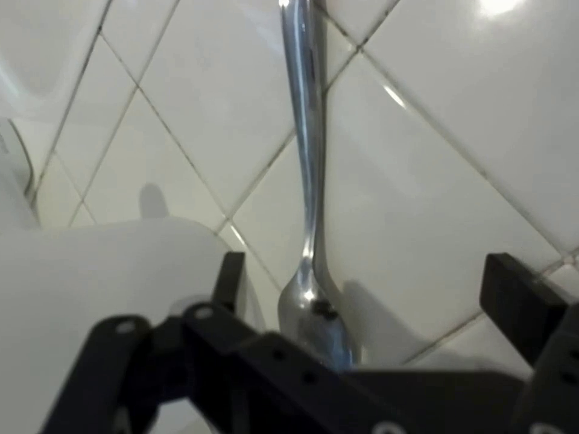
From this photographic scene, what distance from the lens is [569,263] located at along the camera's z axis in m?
0.15

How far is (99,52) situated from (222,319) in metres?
0.26

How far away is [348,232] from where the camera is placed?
0.20 metres

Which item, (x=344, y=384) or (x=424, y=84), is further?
(x=424, y=84)

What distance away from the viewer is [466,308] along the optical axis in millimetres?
171

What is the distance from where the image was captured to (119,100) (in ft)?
0.95

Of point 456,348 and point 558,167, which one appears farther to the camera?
point 456,348

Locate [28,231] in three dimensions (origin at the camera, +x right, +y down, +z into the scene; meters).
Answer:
(-0.121, 0.007, 0.203)

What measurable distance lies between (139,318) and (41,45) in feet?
1.07

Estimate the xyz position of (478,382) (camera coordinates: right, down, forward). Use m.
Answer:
(0.039, 0.034, 0.092)

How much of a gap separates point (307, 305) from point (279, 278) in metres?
0.03

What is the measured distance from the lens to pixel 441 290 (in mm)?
176

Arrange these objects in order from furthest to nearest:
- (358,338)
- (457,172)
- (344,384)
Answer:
(358,338) → (457,172) → (344,384)

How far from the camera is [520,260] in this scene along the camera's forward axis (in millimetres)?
157

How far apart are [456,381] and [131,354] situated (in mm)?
70

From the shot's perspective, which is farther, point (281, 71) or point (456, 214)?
point (281, 71)

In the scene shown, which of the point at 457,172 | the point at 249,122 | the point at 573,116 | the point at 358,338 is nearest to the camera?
the point at 573,116

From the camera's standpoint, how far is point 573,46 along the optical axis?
140 millimetres

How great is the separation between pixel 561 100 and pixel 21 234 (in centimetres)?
22.1

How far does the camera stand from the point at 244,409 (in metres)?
0.10

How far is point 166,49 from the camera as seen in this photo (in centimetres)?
25.6

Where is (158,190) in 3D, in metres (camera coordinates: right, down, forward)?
(-0.082, -0.017, 0.278)

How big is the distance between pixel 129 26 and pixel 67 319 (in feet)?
0.61
